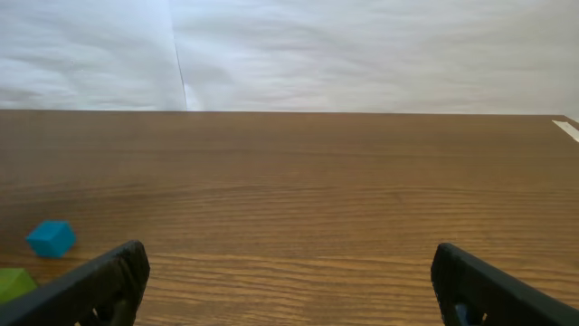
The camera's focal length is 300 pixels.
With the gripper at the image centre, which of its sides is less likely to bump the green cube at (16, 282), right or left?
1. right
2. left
1
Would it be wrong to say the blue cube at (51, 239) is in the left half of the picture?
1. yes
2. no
2
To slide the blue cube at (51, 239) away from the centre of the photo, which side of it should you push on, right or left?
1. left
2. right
2
